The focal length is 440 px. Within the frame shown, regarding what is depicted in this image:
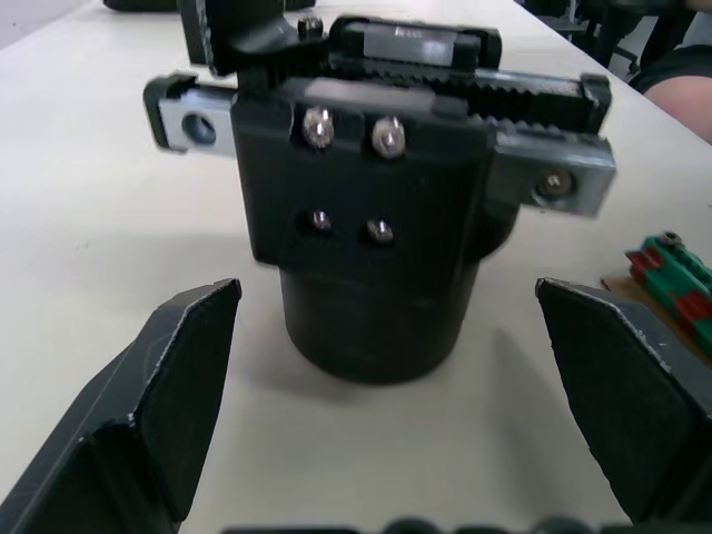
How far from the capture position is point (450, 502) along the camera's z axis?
0.271ft

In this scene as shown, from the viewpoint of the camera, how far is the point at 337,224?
69 millimetres

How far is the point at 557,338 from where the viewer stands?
9.2 cm

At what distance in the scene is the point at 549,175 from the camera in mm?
66

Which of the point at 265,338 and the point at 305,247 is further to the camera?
the point at 265,338

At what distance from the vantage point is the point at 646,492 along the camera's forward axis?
64 millimetres

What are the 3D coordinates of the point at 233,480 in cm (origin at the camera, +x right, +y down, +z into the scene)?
(-2.4, 4.2, 8.3)

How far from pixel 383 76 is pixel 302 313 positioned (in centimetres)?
5.2

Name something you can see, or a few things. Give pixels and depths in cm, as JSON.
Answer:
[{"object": "block", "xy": [367, 223], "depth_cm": 6.8}]

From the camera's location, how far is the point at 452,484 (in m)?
0.085

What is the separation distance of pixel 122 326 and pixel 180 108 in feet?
0.211

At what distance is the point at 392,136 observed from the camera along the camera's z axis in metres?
0.061

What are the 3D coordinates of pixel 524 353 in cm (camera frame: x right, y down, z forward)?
(4.2, 2.3, 11.1)

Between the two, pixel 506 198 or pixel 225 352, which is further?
pixel 225 352

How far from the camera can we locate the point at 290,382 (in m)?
0.103

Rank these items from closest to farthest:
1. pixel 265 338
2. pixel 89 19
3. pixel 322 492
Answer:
pixel 322 492 < pixel 265 338 < pixel 89 19
